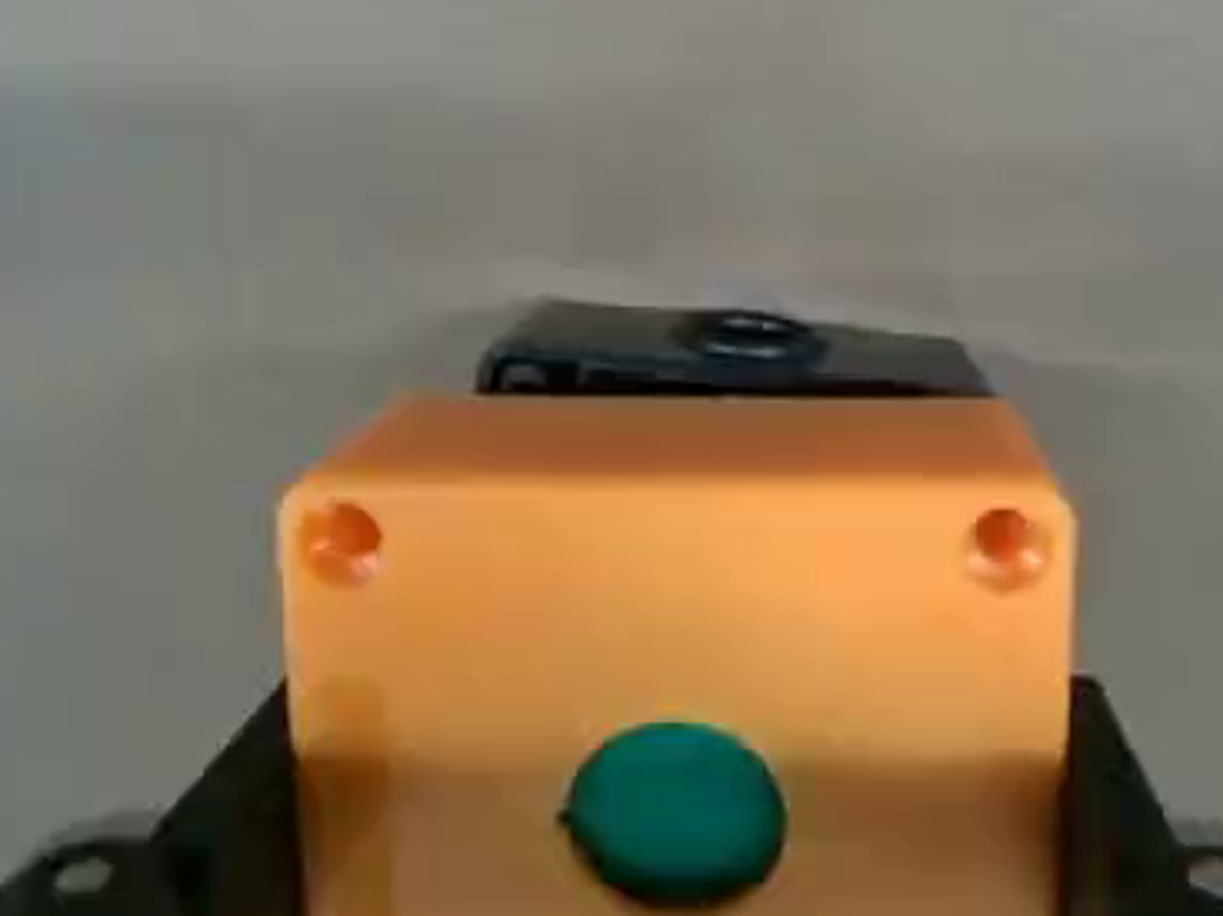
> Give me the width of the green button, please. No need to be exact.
2 cm, roughly.
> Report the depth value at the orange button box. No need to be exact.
12 cm or so.
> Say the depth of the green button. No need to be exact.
It's roughly 12 cm from the lens.
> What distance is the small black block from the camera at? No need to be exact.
It's about 18 cm away.
